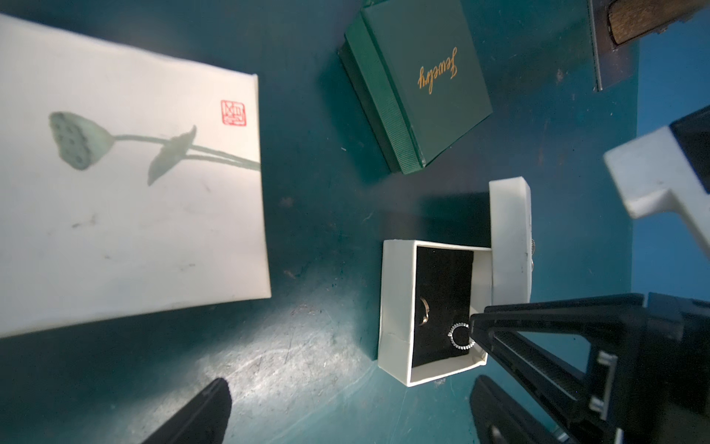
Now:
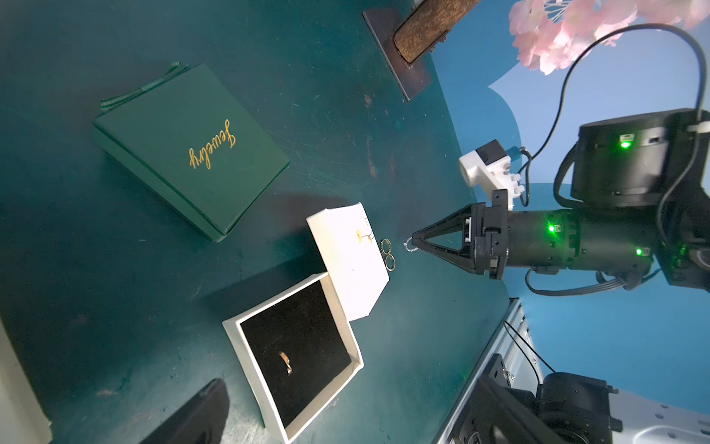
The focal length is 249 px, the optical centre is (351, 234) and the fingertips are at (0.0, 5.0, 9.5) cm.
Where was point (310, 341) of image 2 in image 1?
[446, 307]
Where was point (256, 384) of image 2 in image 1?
[397, 314]
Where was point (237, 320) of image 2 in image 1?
[415, 241]
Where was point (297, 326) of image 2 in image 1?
[442, 284]
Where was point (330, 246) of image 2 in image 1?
[503, 222]
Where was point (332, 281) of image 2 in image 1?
[492, 261]
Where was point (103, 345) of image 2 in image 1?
[297, 231]
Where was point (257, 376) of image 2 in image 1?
[411, 302]
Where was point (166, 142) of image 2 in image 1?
[410, 49]
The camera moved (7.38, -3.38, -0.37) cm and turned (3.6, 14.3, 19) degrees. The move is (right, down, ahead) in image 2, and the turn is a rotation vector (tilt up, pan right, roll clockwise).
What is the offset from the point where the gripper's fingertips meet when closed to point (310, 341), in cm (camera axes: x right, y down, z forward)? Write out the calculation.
Match in image 1: (446, 307)
Lens distortion: small
With the camera's turn undone = (446, 307) rotated by (-3.6, -14.3, -19) degrees = (401, 295)
Disparity in x = 401 − 310 = 91 px
Pixels from centre = 401 − 351 = 50 px
Depth = (focal length × move right − pixels from centre × move ahead) ÷ disparity = (249 × 7.38 − 50 × (-0.37)) ÷ 91 = (1837.62 − (-18.5)) ÷ 91 = 1856.12 ÷ 91 = 20.4 cm
Right of the camera ≈ -3.3 cm
Down from the camera ≈ 8.1 cm
From the fingertips = (right, down, depth) − fingertips = (-3.3, 8.1, 20.4) − (0.0, 5.0, 9.5) = (-3.3, 3.1, 10.9) cm
Would the fingertips close on that exact spot? no
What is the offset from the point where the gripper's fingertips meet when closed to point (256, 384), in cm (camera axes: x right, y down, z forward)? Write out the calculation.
Match in image 1: (397, 314)
Lens distortion: small
With the camera's turn undone = (397, 314) rotated by (-3.6, -14.3, -19) degrees = (362, 320)
Disparity in x = 362 − 256 = 106 px
Pixels from centre = 362 − 351 = 11 px
Depth = (focal length × move right − pixels from centre × move ahead) ÷ disparity = (249 × 7.38 − 11 × (-0.37)) ÷ 106 = (1837.62 − (-4.07)) ÷ 106 = 1841.69 ÷ 106 = 17.4 cm
Right of the camera ≈ -6.7 cm
Down from the camera ≈ 9.8 cm
From the fingertips = (right, down, depth) − fingertips = (-6.7, 9.8, 17.4) − (0.0, 5.0, 9.5) = (-6.7, 4.8, 7.9) cm
Would the fingertips close on that exact spot? no
